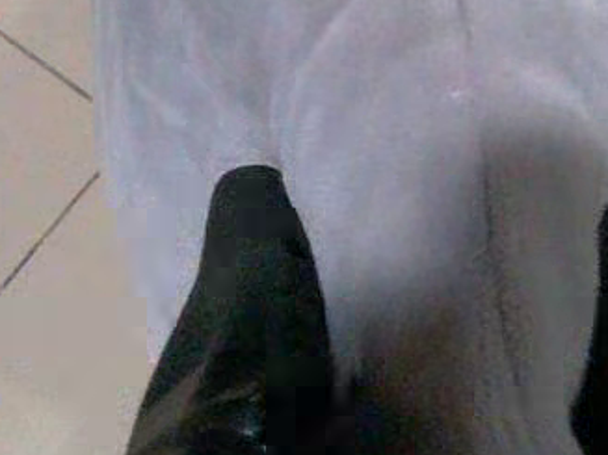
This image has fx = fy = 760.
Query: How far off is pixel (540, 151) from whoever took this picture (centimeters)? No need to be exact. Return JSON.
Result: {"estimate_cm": 6}
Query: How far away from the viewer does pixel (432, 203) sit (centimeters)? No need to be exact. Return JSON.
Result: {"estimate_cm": 6}
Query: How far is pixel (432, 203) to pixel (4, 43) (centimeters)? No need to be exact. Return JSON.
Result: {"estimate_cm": 61}
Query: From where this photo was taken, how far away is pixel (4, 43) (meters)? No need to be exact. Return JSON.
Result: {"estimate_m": 0.60}
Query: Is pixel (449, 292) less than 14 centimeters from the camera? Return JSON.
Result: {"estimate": true}
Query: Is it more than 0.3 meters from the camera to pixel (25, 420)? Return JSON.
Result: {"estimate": true}
